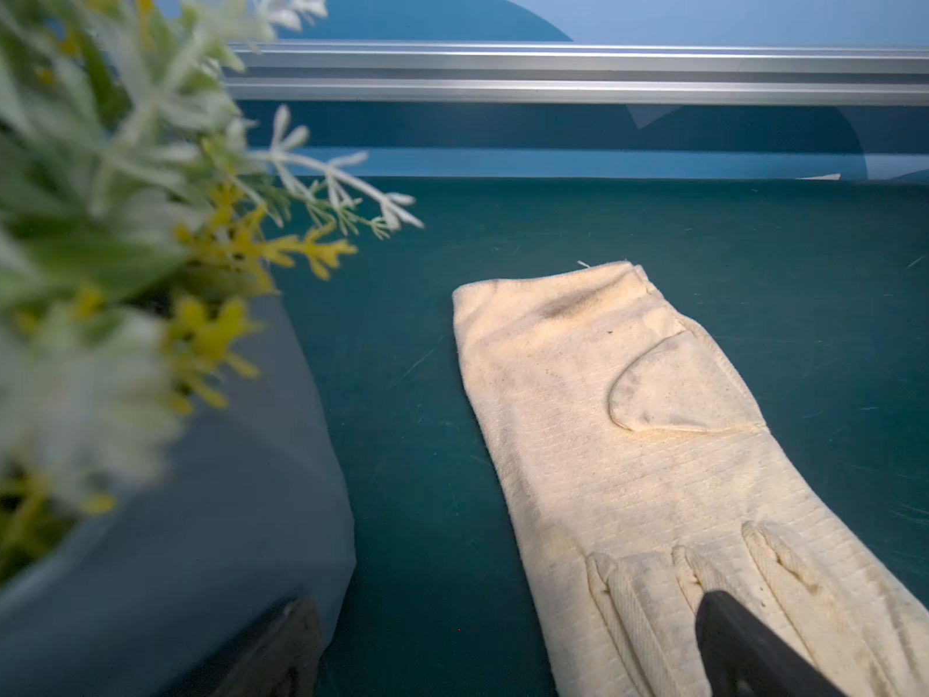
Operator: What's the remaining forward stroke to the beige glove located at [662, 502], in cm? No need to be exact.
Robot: Approximately 7 centimeters.
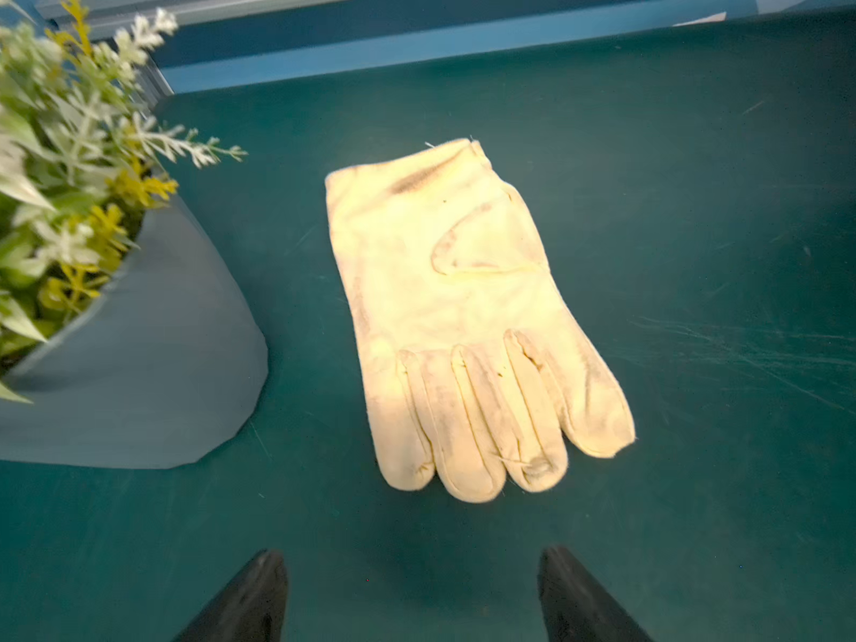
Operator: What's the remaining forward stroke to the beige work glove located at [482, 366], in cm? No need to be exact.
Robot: Approximately 11 centimeters.
